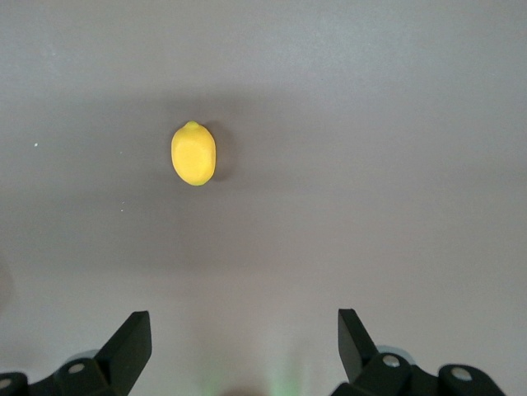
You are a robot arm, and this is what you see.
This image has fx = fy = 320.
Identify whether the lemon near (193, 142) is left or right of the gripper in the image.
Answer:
Left.
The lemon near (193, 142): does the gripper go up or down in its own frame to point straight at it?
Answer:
Up.
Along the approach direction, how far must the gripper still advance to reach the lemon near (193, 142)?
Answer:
29.1 cm.
